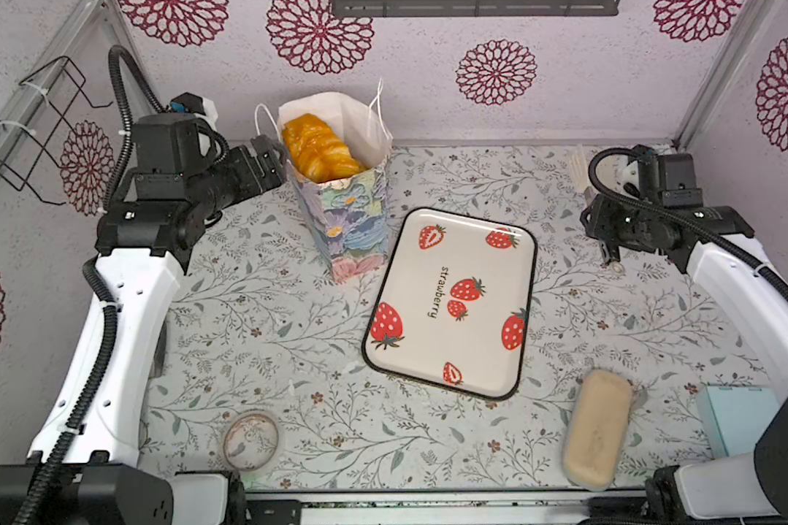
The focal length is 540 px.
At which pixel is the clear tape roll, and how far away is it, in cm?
(253, 436), 84.3 cm
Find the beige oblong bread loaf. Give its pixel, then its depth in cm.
(601, 408), 83.8 cm
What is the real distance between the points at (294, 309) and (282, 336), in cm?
5.3
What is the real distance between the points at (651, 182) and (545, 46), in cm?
51.1
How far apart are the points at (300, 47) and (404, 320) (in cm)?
57.6
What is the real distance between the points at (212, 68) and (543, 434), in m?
0.928
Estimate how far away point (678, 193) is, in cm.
65.3
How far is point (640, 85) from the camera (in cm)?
117.5
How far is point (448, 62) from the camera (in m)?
1.127
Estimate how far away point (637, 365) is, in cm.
91.6
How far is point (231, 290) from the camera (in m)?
1.009
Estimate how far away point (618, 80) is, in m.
1.161
